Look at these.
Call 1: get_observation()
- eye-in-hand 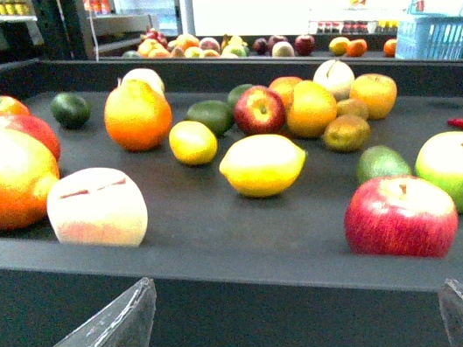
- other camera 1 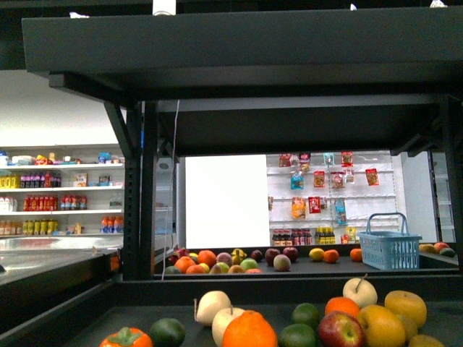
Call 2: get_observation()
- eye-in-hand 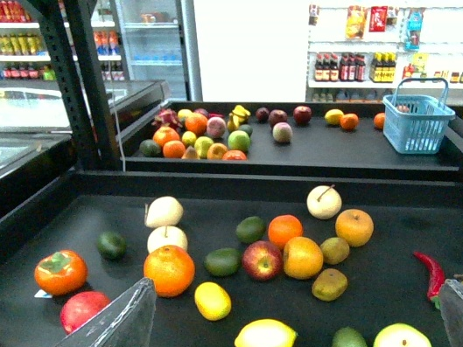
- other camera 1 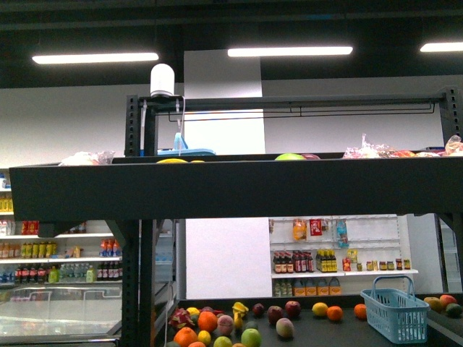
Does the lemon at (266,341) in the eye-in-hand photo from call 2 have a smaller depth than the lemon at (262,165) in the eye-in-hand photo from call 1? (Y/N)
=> N.
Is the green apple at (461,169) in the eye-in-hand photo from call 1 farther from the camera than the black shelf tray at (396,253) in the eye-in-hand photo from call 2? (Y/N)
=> N.
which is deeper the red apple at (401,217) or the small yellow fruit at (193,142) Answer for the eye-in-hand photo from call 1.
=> small yellow fruit
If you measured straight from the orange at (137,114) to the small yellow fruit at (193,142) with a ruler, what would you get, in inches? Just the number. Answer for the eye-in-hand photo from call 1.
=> 4.1
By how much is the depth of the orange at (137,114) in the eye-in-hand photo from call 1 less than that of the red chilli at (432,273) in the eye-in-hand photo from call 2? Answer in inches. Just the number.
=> 10.1
